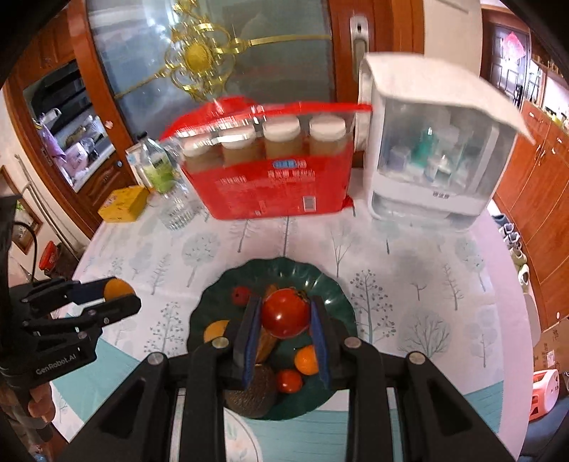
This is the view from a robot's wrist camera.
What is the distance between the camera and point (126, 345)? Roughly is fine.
12 inches
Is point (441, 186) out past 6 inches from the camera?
yes
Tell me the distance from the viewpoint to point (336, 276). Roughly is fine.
13 inches
